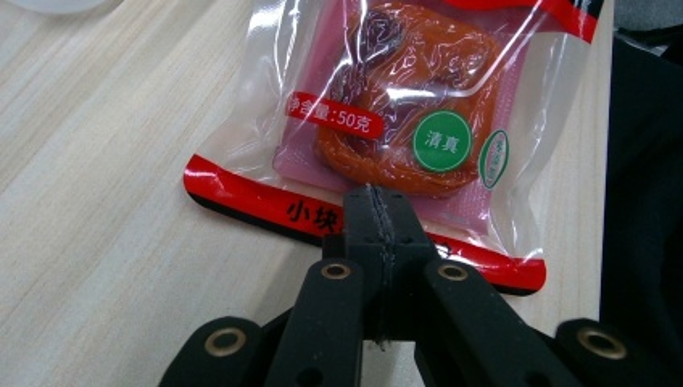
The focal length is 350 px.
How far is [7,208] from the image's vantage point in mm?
104

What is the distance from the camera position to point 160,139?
0.390 ft

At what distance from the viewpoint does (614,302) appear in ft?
0.582

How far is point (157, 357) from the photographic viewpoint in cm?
9.5

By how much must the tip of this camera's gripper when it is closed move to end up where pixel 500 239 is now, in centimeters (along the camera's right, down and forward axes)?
(4.3, 0.8, 0.3)

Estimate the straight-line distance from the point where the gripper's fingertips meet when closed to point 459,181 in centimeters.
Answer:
3.1

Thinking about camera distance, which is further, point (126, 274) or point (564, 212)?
point (564, 212)

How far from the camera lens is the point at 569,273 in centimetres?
11.9

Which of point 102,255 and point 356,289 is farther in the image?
point 102,255

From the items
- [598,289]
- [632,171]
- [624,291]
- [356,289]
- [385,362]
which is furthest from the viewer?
[632,171]

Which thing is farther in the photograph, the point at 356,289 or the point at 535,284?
the point at 535,284

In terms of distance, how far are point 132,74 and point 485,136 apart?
0.417 feet

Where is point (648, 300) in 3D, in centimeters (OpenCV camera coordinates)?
(15.4, 5.3, 17.4)

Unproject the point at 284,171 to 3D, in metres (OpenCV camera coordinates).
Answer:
(-0.019, -0.007, 0.117)

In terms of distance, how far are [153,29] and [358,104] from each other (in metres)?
0.089

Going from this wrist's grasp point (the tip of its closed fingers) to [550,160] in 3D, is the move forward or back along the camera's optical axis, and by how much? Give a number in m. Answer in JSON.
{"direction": "forward", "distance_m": 0.022}

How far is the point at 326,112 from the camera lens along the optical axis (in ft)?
0.366

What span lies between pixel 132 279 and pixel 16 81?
0.274 ft

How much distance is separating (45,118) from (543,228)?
176 millimetres

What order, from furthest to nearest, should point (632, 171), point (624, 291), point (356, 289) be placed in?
point (632, 171) → point (624, 291) → point (356, 289)

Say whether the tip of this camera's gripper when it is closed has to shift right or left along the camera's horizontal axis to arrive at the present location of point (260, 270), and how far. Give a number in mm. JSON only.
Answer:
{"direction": "left", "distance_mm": 35}

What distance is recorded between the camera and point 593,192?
0.435 ft

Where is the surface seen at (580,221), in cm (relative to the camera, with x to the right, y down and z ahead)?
(8.8, 1.0, 12.7)

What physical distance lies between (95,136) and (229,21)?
2.66 inches

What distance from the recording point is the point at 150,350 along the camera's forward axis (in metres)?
0.096

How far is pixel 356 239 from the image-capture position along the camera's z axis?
0.073m

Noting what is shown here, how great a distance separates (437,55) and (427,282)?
8.4 centimetres
